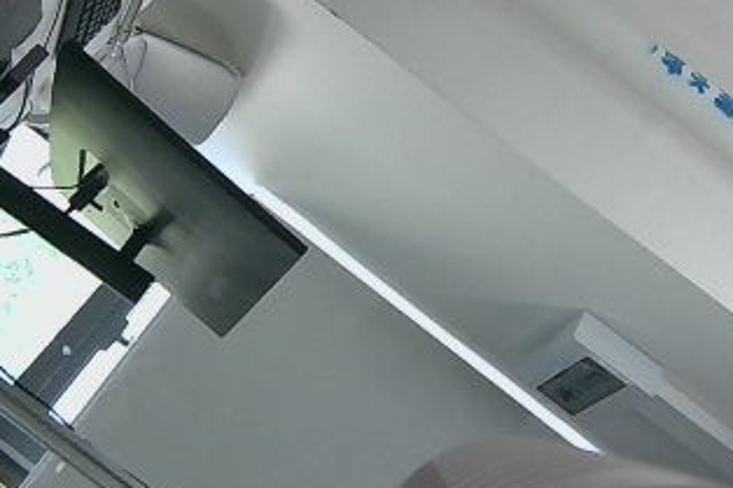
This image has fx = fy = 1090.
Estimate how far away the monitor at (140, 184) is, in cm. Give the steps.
Physical span ≈ 31.6 cm
Edges: (49, 105), (264, 293)
Apparent span = √((264 - 49)² + (293 - 105)²) = 286 px
Depth = focal length · physical span / apparent span = 1090 · 31.6 / 286 = 120.4 cm
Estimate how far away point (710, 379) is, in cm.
258.6
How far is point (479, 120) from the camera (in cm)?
244.7
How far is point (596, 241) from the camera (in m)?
2.49
